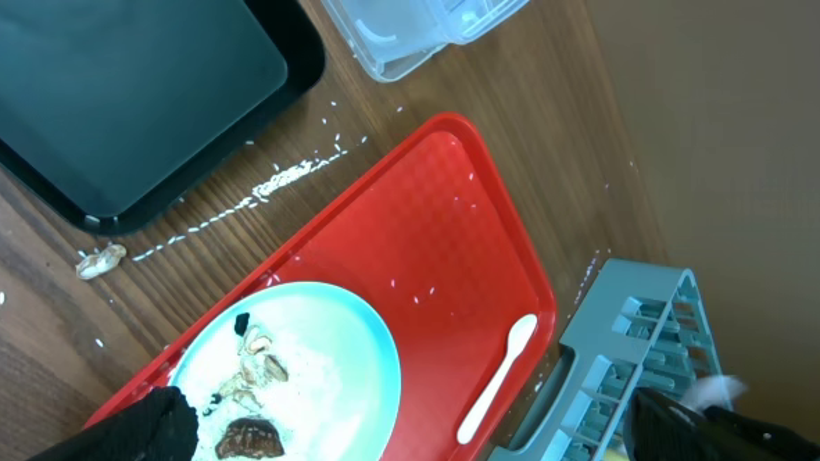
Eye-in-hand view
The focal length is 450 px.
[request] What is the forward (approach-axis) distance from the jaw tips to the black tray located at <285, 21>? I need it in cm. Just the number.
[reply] 26.5
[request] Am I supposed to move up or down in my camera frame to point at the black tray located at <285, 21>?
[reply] up
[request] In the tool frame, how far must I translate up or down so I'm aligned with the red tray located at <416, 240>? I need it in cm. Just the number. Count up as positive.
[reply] -9.9
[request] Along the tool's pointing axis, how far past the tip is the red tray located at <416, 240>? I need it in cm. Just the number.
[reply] 30.0
